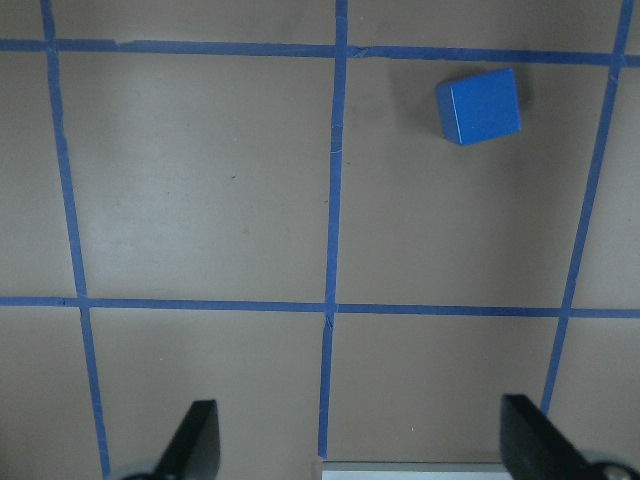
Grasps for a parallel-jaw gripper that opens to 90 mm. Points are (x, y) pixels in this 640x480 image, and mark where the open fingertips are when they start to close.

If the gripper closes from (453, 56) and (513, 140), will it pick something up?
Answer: Yes

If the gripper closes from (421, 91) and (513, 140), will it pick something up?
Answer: Yes

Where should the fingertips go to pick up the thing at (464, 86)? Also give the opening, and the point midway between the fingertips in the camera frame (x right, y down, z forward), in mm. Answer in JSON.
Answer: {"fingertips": [[471, 151], [475, 58]], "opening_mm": 74, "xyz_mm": [126, -111, 387]}

